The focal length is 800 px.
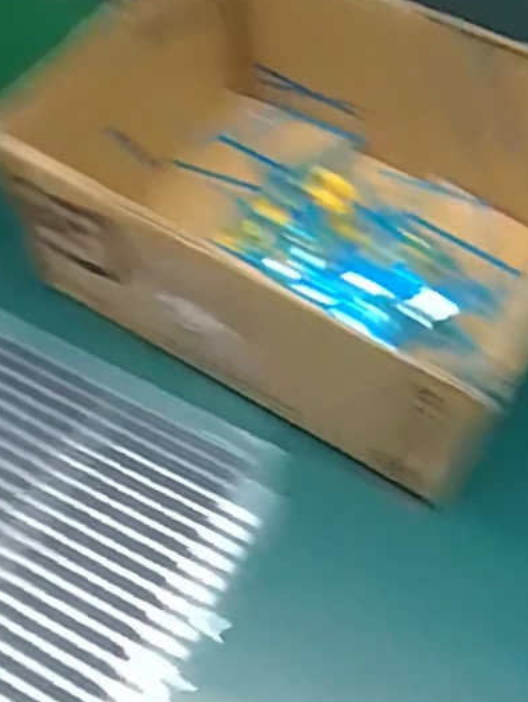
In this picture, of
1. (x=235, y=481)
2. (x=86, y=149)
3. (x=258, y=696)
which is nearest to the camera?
(x=258, y=696)

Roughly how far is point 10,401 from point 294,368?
124 millimetres

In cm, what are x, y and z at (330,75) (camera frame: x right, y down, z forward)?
(3.0, -12.7, 35.9)

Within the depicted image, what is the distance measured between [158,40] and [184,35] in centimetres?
1.3

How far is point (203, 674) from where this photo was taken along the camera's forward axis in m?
0.293

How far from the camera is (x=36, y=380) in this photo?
0.350 meters

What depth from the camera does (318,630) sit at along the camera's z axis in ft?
0.984

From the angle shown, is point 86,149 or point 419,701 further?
point 86,149

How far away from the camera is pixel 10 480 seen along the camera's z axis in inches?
12.97

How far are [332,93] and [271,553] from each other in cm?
20.8

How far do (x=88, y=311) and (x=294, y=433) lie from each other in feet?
0.355

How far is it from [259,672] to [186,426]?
0.097 m

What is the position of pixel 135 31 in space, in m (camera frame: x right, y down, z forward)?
(-0.050, -0.126, 0.313)

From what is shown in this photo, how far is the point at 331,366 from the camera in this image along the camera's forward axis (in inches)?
11.20

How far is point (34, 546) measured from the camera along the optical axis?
0.317 metres

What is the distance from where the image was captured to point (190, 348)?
33.3 centimetres

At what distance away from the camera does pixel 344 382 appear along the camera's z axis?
289 millimetres

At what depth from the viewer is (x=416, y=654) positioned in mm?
301

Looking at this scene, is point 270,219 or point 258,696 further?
point 270,219

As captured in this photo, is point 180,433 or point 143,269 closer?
point 143,269

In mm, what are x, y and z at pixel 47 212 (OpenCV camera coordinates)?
(-78, -51, 301)

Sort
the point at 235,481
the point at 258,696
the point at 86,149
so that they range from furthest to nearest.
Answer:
the point at 86,149 → the point at 235,481 → the point at 258,696

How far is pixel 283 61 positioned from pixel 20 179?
139mm
